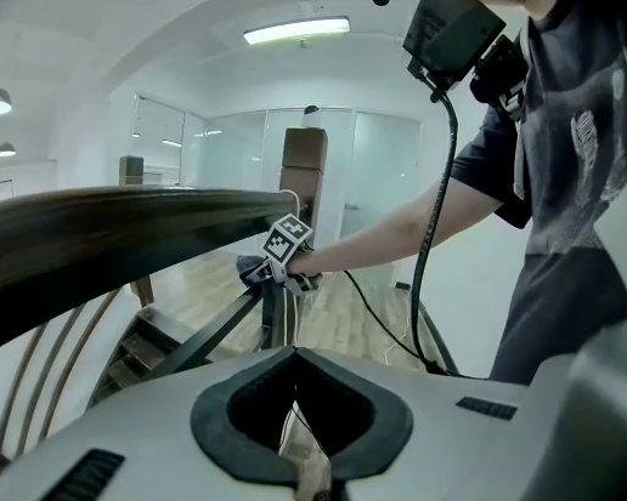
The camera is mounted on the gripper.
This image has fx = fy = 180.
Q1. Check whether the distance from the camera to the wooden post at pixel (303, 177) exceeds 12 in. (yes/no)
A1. yes

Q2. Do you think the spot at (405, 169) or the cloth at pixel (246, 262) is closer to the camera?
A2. cloth at pixel (246, 262)

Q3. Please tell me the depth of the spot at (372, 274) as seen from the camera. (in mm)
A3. 2591

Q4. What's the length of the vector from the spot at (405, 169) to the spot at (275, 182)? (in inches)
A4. 68.7

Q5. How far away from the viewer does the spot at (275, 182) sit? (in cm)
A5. 250.5

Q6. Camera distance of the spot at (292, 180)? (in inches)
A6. 24.9

